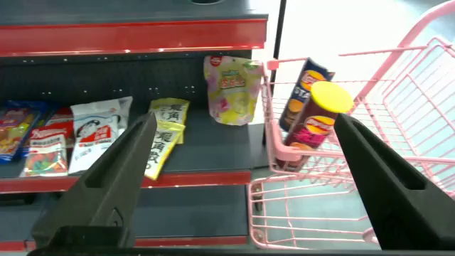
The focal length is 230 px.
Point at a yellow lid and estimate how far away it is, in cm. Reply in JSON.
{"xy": [330, 96], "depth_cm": 37.4}
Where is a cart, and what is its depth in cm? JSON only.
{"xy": [308, 215], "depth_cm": 105.8}
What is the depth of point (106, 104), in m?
0.726
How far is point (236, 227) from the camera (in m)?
0.914
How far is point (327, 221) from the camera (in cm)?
103.8
